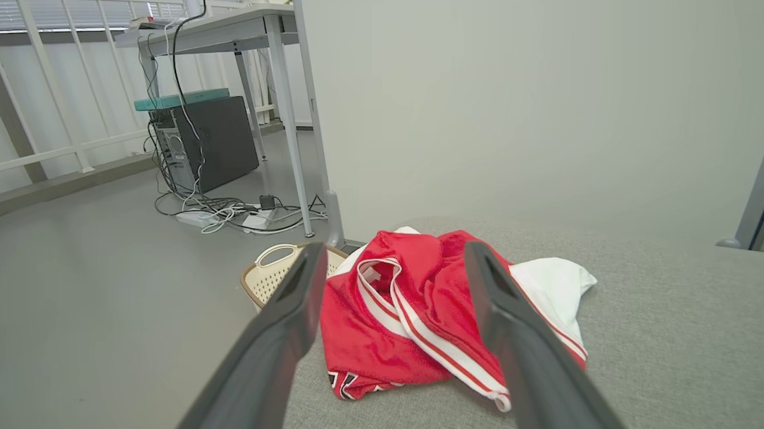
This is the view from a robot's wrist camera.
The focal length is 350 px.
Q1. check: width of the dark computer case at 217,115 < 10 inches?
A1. no

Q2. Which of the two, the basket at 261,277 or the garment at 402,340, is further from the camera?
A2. basket

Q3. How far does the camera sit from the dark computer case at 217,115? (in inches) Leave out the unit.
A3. 69.6

